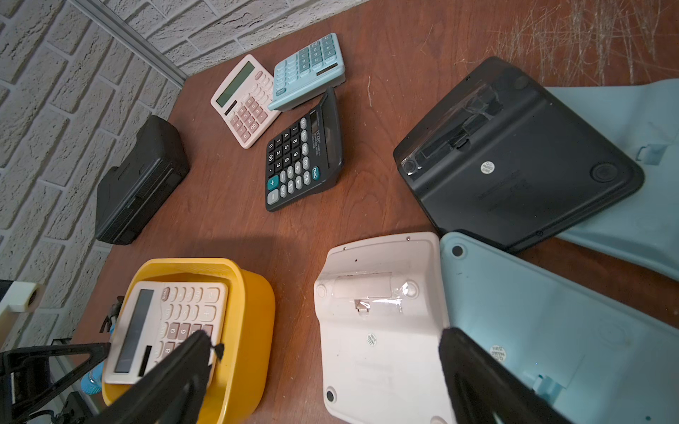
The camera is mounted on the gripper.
Which one is more in the foreground, the surface at 393,65 or the white calculator @ 378,329?
The white calculator @ 378,329
Which one is more in the foreground, the surface at 245,149 or the surface at 164,64?
The surface at 245,149
Which one is more in the foreground, the surface at 147,130 or the surface at 476,224?
The surface at 476,224
Which one is more in the foreground, the surface at 467,364 or the surface at 328,200?
The surface at 467,364
Compute the norm of the vector from the surface at 147,130 to the white calculator @ 378,329. Report lengths in meters. Roughly is fine.
0.61 m
